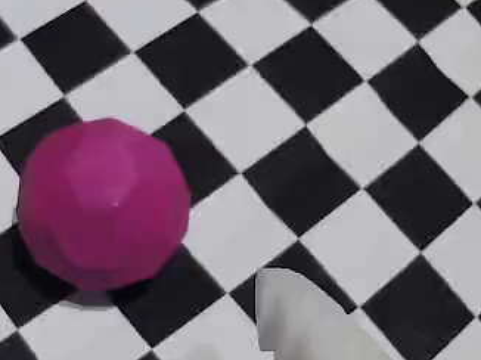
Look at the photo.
| nearer of the checkered cloth at (366, 73) and the pink ball at (104, 202) | The pink ball |
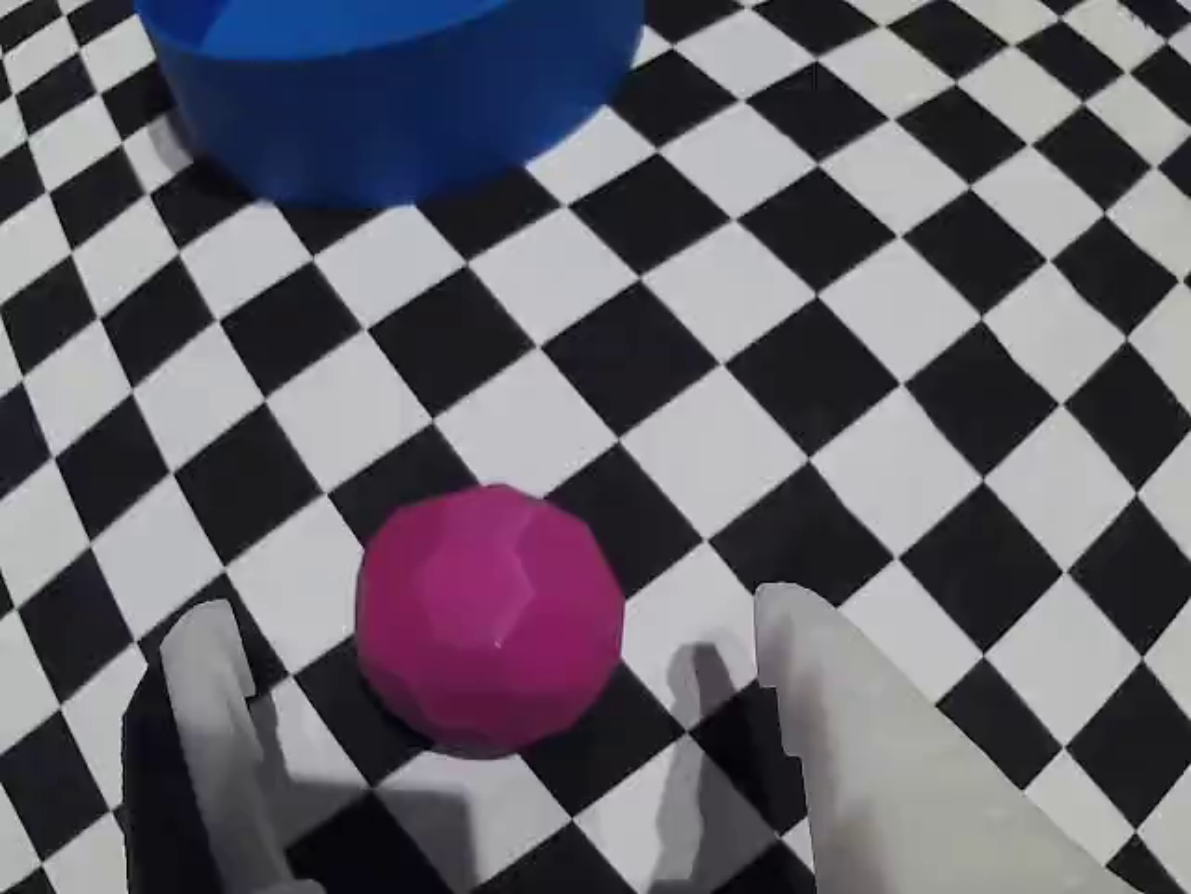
| nearer of the box at (393, 84) and the pink ball at (488, 621) | The pink ball |
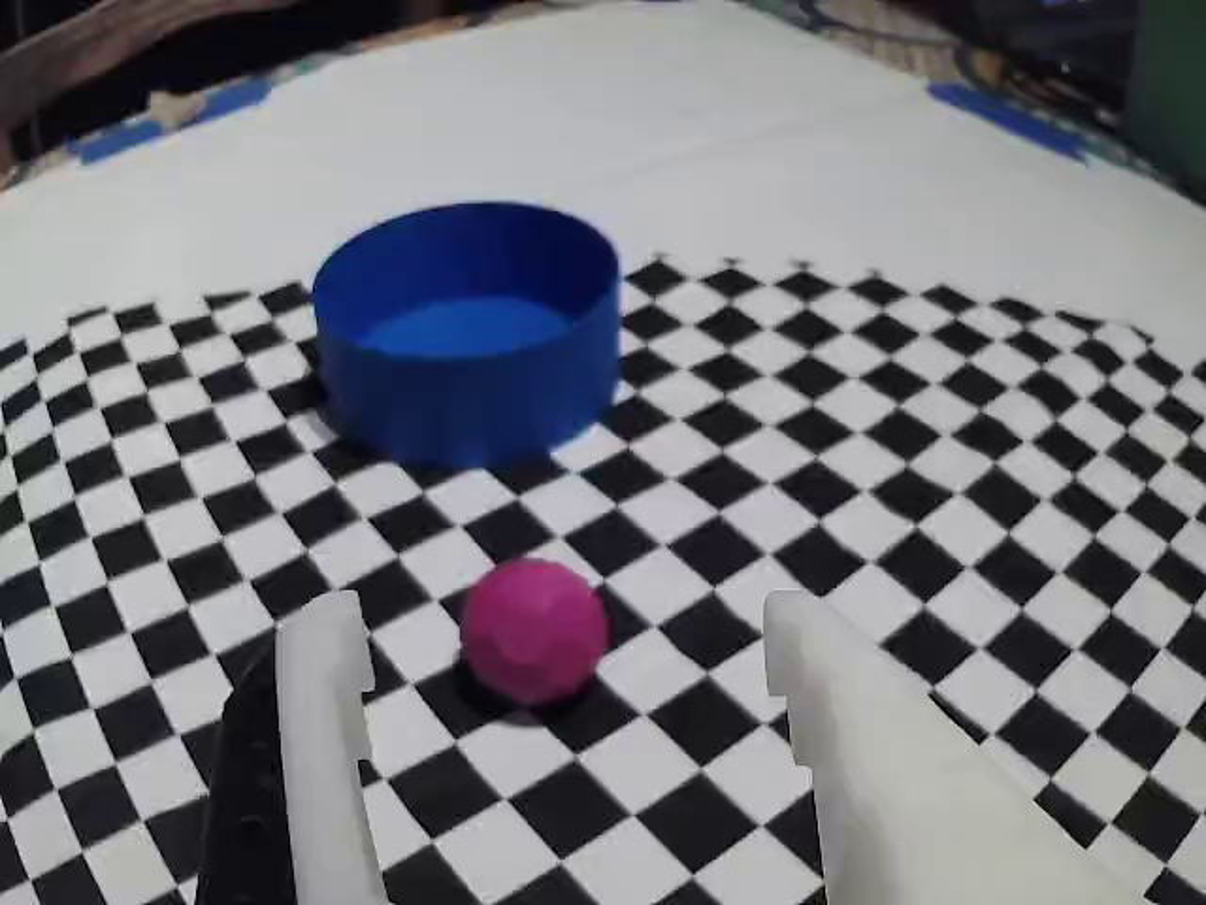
| nearer of the small faceted magenta-pink ball at (534, 632) and the black-and-white checkered mat at (978, 474) | The small faceted magenta-pink ball |
